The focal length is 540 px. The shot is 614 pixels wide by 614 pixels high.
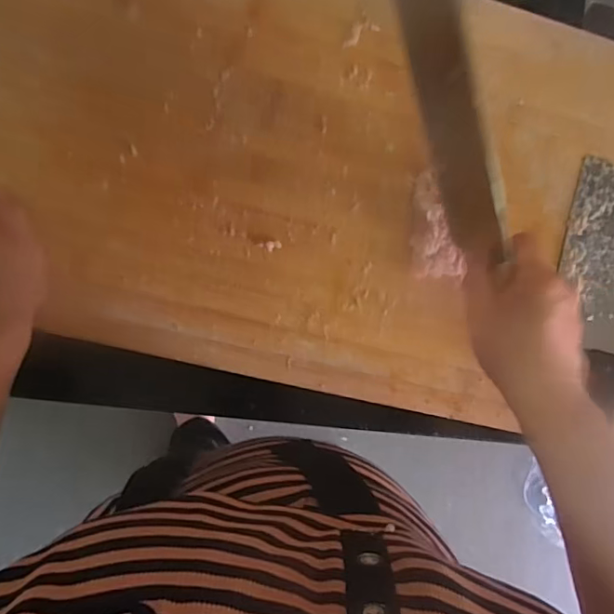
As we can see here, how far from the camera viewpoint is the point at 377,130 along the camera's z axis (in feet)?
1.620

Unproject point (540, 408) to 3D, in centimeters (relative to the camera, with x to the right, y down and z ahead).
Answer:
(14.7, 6.4, 33.0)

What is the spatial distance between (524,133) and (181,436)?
85.6 cm

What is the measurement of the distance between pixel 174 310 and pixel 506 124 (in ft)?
1.137

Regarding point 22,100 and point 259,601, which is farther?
point 22,100

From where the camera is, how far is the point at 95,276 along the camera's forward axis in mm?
447

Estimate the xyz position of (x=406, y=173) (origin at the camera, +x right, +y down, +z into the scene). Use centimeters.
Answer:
(9.1, -12.0, 49.4)

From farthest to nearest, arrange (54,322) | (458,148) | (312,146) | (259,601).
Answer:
(312,146) → (54,322) → (458,148) → (259,601)

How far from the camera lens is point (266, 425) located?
1.170 meters

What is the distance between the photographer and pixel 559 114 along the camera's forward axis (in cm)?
51.9

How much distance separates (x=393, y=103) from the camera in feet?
1.627

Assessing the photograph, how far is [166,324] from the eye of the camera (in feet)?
1.497

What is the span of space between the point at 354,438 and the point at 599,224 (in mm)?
812

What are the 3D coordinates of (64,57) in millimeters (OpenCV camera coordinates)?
(-197, -203, 469)

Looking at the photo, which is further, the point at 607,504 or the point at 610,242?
the point at 610,242

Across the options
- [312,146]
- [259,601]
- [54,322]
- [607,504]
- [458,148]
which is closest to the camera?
[259,601]

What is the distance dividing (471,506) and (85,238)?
105.8 centimetres

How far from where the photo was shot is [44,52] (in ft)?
1.532

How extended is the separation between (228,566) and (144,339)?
26.7 centimetres

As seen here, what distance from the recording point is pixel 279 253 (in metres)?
0.475

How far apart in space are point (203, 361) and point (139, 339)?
0.054 m

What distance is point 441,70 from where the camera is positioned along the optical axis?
1.137 ft
